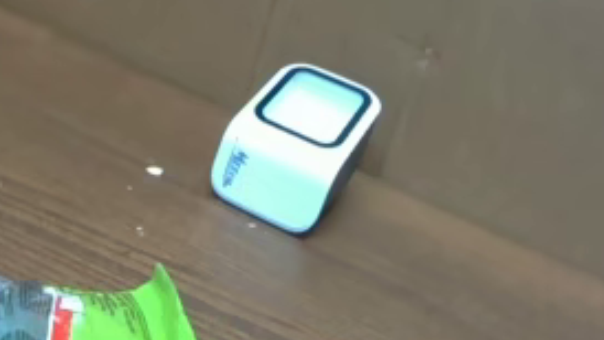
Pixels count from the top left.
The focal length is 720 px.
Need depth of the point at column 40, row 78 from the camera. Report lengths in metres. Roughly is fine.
0.65 m
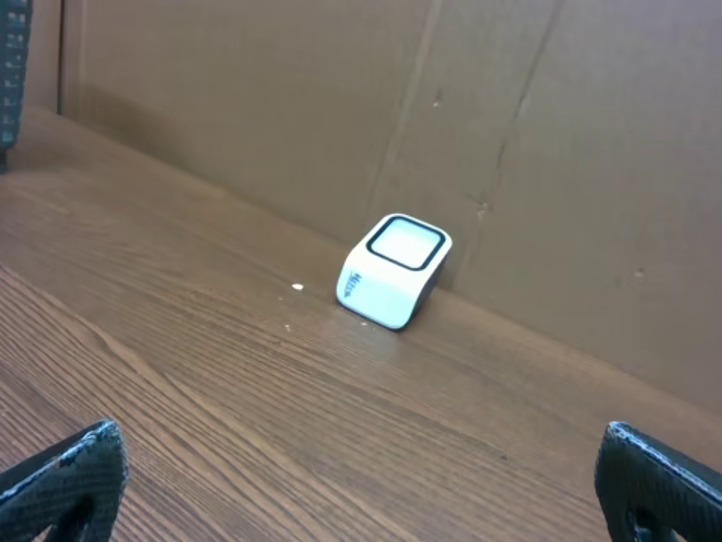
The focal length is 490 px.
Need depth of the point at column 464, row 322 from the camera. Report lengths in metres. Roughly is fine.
0.59 m
